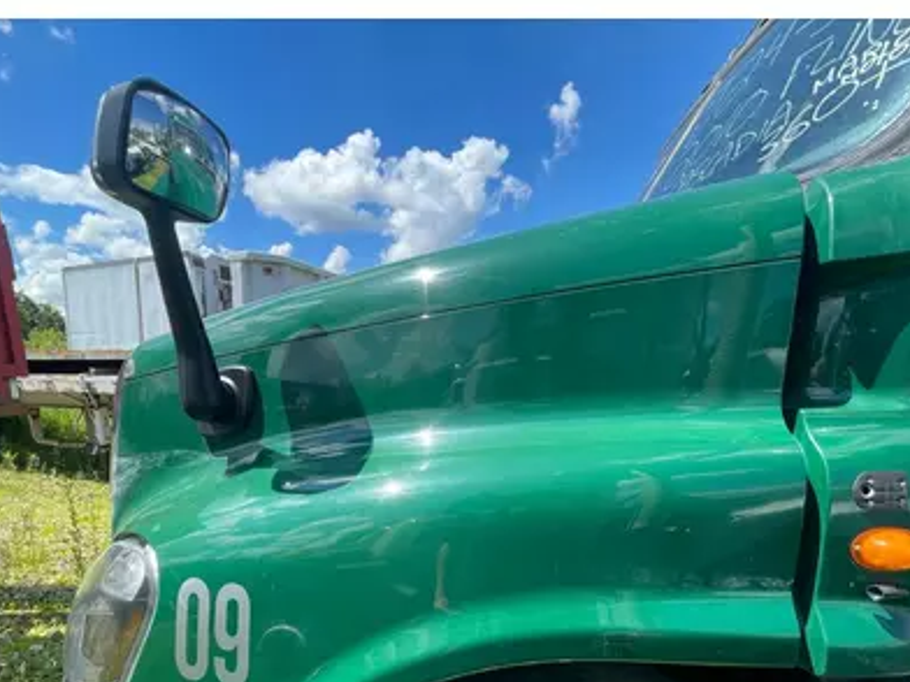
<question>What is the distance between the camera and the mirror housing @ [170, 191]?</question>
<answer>143.1 cm</answer>
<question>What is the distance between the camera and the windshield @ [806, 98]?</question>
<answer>186.2 cm</answer>
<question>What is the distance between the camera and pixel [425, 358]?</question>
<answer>152.4 cm</answer>
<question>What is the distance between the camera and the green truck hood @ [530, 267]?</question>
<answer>149.6 cm</answer>
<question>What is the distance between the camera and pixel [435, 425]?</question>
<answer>151.5 cm</answer>
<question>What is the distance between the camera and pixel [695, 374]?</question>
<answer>144.1 cm</answer>
